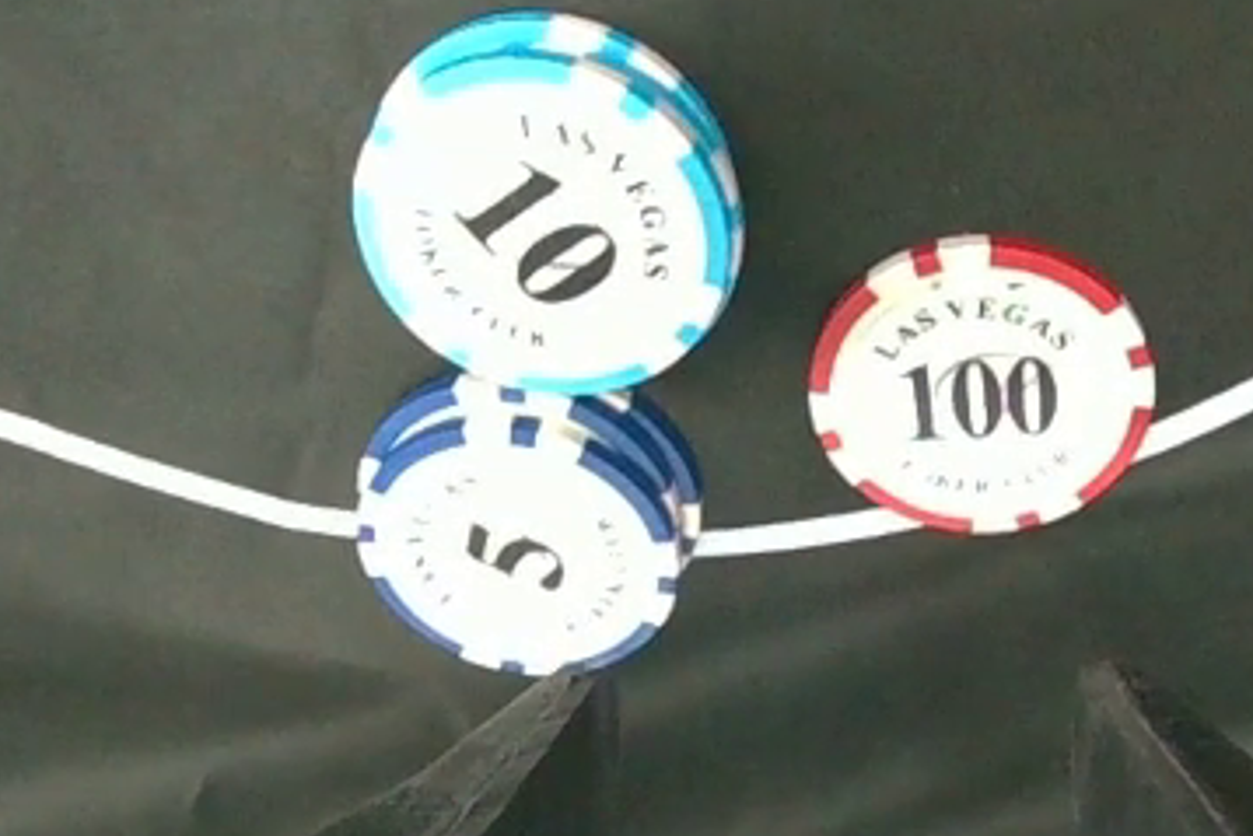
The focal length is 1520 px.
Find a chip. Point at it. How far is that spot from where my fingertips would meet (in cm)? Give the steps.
Where the fingertips would meet: pixel (833, 658), depth ≈ 14.9 cm
Chip: pixel (978, 369), depth ≈ 17.6 cm
Ahead = object depth − fingertip depth = 17.6 − 14.9 = 2.7 cm
Right of the fingertips ≈ 1.6 cm
Down from the fingertips ≈ -3.0 cm
Total distance = √(ahead² + right² + down²) = √(2.7² + 1.6² + (-3.0)²) = 4.3 cm
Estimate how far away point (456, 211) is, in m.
0.159
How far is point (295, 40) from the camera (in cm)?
15.9
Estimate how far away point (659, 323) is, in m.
0.165
